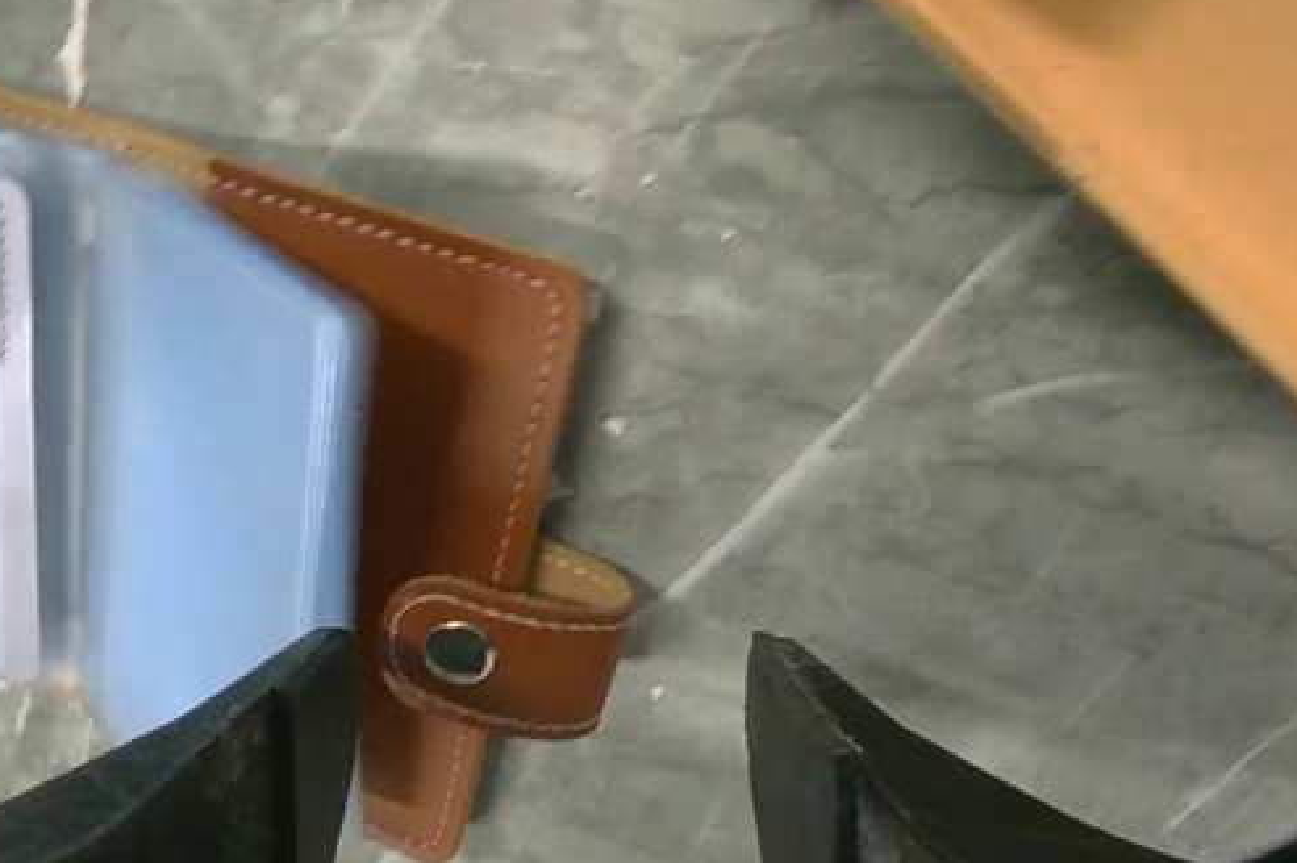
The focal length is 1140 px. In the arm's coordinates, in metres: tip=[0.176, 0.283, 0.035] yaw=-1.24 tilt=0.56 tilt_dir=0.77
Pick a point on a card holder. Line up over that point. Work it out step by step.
Card holder: at (493, 609)
Going straight down, the gripper lands at: (586, 609)
Offset right in the image ≈ -0.013 m
Offset up in the image ≈ 0.000 m
Image right, in the arm's axes = (cos(yaw), sin(yaw)) = (cos(-1.24), sin(-1.24)) = (0.325, -0.946)
Image up, in the arm's axes = (-sin(yaw), cos(yaw)) = (0.946, 0.325)
Move = offset right · image right + offset up · image up = -0.013 · (0.325, -0.946) + 0.000 · (0.946, 0.325) = (-0.004, 0.012) m
Target = tip + move = (0.176, 0.283) + (-0.004, 0.012) = (0.172, 0.295) m
Length of the move = √((-0.004)² + 0.012²) = 0.013 m
Lined up before the move (within 0.02 m)? 0.013 < 0.02, so yes
